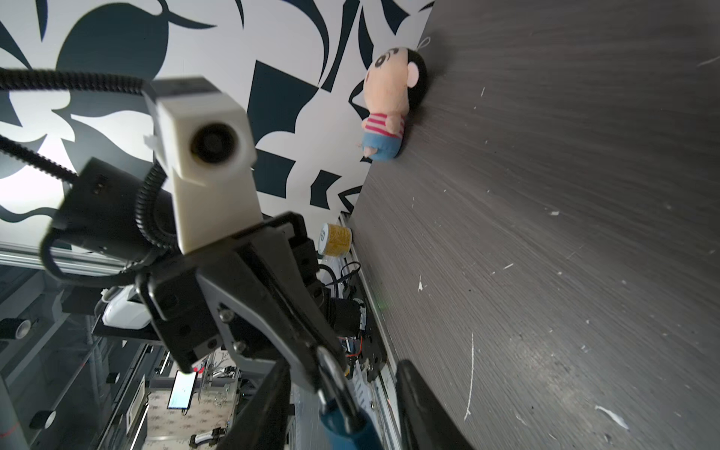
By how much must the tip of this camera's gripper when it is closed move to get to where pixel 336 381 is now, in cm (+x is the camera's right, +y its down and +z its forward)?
(-0.2, 0.2, -0.3)

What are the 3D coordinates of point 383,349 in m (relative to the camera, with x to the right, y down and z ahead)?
(0.061, 0.179, 0.395)

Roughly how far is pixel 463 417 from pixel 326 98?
22.86 inches

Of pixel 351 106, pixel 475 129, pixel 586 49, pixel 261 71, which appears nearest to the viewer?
pixel 586 49

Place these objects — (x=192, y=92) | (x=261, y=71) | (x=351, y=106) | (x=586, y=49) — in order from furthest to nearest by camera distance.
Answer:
1. (x=351, y=106)
2. (x=261, y=71)
3. (x=586, y=49)
4. (x=192, y=92)

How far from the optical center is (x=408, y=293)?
375 millimetres

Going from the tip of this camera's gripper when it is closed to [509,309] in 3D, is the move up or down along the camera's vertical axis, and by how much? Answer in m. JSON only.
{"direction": "down", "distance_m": 0.020}

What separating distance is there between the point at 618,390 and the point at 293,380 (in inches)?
8.08

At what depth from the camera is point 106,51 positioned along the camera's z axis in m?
0.454

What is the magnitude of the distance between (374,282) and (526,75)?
353 millimetres

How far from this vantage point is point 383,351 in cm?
39.2

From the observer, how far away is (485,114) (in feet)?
0.993

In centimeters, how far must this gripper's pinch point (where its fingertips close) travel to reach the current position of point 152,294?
9.7

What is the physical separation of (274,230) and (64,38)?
606mm

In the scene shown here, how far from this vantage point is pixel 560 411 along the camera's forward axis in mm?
183

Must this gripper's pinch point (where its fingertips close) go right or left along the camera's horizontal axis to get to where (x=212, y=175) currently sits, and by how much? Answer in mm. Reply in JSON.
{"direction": "left", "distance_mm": 60}

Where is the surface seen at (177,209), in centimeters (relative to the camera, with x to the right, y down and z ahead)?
(-8.5, -0.9, 12.8)

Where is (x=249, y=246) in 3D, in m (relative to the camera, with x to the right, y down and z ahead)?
(-0.053, 0.010, 0.143)

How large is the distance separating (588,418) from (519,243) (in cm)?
12.5

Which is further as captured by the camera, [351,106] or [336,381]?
[351,106]

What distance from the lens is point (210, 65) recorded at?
500 mm

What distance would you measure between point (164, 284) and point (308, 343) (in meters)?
0.077

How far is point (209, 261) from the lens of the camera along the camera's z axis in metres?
0.131

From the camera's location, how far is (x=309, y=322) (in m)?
0.111

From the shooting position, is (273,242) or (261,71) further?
(261,71)

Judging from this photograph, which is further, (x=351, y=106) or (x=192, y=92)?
(x=351, y=106)

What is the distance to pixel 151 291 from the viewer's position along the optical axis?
12.1cm
